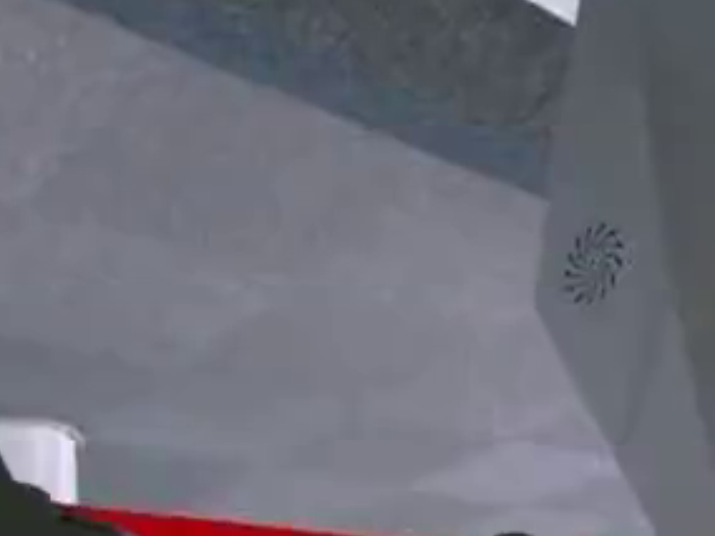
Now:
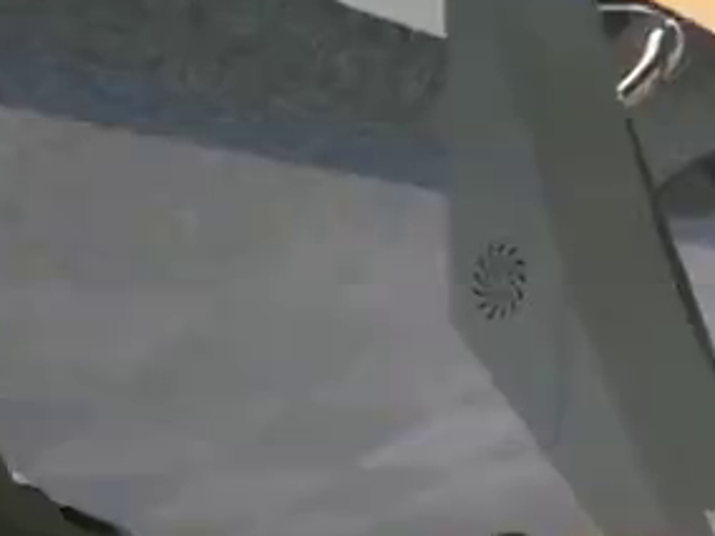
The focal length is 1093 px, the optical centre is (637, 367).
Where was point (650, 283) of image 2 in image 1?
out of view
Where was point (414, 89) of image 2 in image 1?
[537, 81]
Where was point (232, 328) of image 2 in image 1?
[312, 313]
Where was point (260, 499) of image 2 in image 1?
[311, 506]
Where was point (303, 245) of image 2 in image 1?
[397, 235]
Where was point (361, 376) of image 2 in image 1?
[433, 390]
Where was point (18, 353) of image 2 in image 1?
[97, 301]
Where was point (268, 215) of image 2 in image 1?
[367, 195]
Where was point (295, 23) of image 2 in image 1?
out of view
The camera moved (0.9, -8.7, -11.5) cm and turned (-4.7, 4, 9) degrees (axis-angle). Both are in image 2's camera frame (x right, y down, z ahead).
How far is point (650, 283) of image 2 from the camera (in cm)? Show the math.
In image 1: out of view, so can't triangulate
Depth by eye: about 129.7 cm
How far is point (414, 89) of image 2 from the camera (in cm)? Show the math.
In image 1: (537, 81)
Lens distortion: small
With the camera's turn undone = (537, 81) rotated by (4.7, -4, -9) degrees = (404, 6)
Shift in y = 6 - 89 = -83 px
Pixels from centre = 6 - 367 = -361 px
Depth = (focal length * move down - pixels from centre * move ahead) / shift = (1093 * (-8.7) - (-361) * (-11.5)) / (-83) = (-9509.1 - 4151.5) / (-83) = -13660.6 / (-83) = 164.6 cm
